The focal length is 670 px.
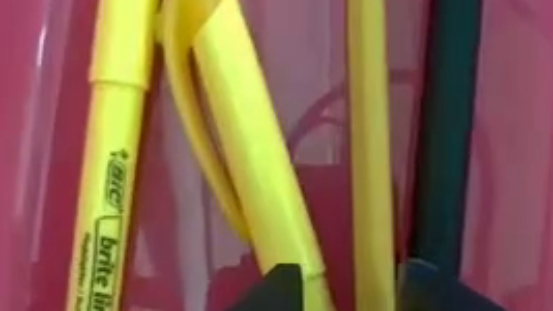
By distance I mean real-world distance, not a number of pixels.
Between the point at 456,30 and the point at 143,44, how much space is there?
6.0 centimetres

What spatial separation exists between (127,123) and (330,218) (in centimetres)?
4.2

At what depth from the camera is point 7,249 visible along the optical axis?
12.9 cm

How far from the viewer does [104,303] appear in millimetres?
120

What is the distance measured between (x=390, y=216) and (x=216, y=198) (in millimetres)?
33

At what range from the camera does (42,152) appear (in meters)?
0.13

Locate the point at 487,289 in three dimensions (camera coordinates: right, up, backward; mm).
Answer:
(42, -27, -131)

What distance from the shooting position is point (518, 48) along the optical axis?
0.14 meters

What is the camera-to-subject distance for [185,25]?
0.13 meters

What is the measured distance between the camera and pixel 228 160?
4.81 inches

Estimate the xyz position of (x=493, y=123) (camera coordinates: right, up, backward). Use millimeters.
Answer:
(44, 6, -136)

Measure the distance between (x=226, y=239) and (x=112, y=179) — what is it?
2.4cm

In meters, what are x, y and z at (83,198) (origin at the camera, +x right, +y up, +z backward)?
(-0.035, -0.008, -0.122)

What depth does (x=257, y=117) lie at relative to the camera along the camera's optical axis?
12.0 cm

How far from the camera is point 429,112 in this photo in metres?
0.13

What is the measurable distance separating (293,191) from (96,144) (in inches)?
1.46

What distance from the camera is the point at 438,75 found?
0.13 meters
